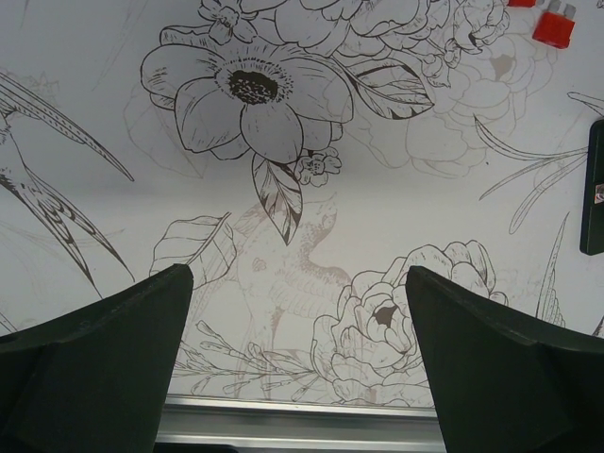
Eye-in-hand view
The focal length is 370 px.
The depth of the metal rail at pixel (302, 426) is 10.1 inches.
The spot at (182, 412) lies at roughly 9.3 inches from the camera.
Looking through the camera, the spot at (510, 435) is about 3.1 inches away.
The distance from the camera to the spot at (93, 41) comes out to 6.3 inches.
